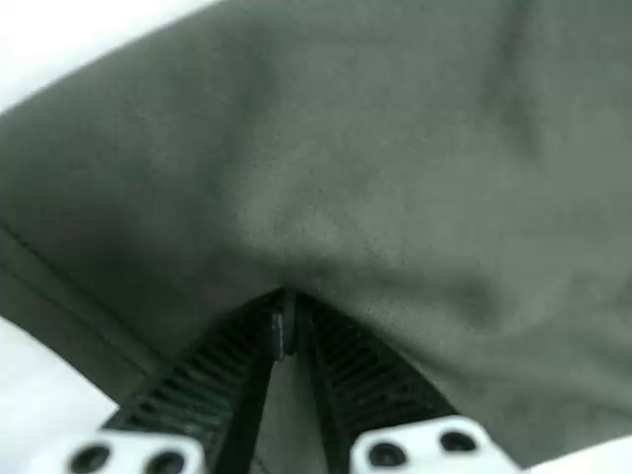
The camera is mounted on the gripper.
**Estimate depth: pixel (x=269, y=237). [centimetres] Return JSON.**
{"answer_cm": 11.4}

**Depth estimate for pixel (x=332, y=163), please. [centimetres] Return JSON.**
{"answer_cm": 11.2}

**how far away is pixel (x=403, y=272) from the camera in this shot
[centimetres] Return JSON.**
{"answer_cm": 12.0}

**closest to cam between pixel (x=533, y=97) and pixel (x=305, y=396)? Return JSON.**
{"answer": "pixel (x=533, y=97)"}

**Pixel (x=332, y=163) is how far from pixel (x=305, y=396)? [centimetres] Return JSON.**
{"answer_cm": 7.0}

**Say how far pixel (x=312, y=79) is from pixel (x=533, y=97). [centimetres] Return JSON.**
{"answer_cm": 5.5}

